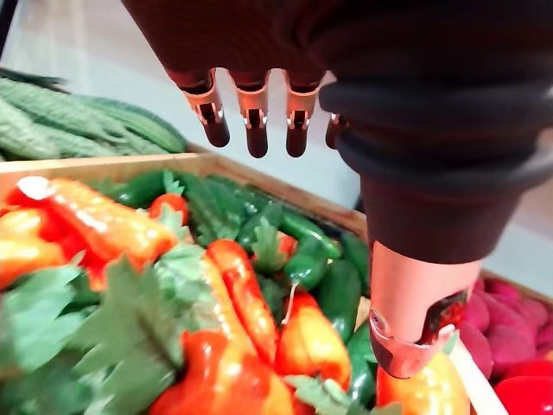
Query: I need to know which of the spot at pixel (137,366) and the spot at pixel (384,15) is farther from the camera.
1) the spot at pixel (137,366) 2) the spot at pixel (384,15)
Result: 1
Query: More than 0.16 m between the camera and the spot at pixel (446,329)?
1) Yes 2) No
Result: 2
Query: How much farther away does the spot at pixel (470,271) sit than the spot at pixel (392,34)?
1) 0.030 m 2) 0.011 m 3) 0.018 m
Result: 1
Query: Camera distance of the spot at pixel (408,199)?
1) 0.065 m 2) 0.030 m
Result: 1
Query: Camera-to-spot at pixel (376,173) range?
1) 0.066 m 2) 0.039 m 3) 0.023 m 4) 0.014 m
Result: 1
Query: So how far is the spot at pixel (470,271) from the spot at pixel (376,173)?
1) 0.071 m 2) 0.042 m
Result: 2
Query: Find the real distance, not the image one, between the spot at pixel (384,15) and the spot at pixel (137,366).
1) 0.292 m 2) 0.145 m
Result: 2
